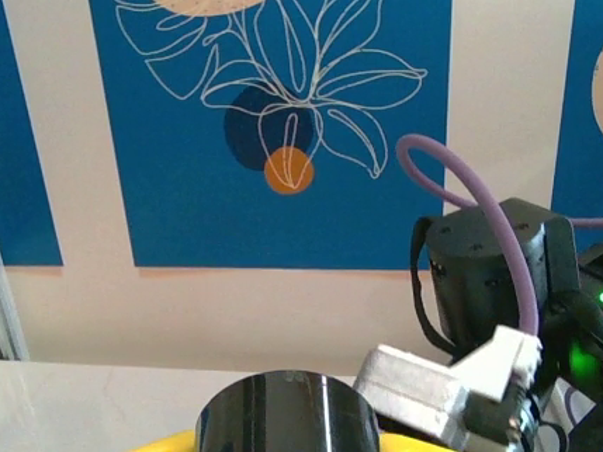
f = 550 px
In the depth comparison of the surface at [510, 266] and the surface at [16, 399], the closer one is the surface at [510, 266].
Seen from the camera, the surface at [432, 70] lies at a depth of 63.0 centimetres.
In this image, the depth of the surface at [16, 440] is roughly 62.1 centimetres.
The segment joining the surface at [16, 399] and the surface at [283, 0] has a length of 59.6 centimetres.
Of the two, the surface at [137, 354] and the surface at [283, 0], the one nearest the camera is the surface at [283, 0].
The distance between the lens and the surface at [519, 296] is 24.5 centimetres.
